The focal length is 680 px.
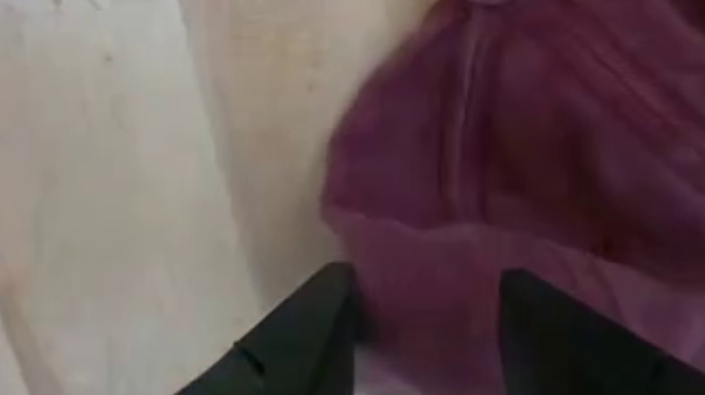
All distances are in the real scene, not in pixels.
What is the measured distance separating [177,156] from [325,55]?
0.119 ft

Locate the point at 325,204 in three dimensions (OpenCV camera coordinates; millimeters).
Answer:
(-5, 1, 139)

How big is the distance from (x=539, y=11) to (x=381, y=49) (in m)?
0.034

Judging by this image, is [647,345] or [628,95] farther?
[628,95]

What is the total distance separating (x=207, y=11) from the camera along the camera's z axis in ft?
0.424

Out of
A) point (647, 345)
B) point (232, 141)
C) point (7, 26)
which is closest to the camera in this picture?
point (647, 345)

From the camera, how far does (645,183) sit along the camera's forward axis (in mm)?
130

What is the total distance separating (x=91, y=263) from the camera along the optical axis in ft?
0.420

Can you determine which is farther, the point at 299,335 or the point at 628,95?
the point at 628,95

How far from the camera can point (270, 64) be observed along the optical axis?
0.136m

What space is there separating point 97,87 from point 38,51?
0.44 inches

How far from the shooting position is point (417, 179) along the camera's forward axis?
0.453 feet

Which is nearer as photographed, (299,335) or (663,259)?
(299,335)

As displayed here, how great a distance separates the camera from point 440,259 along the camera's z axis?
12.0 cm

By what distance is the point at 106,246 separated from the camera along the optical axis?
12.9 centimetres

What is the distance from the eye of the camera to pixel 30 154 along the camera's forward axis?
12.0 centimetres

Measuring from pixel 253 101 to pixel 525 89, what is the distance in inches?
2.12

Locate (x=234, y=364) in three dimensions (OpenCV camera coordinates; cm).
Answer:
(-1.2, 1.7, 7.3)

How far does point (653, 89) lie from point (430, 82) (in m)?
0.043

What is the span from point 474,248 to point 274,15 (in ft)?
0.197

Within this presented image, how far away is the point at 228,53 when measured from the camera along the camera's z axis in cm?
13.2

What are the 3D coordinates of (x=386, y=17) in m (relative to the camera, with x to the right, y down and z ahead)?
(0.007, -0.039, 0.145)

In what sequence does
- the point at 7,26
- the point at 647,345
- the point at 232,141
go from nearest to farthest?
the point at 647,345 < the point at 7,26 < the point at 232,141
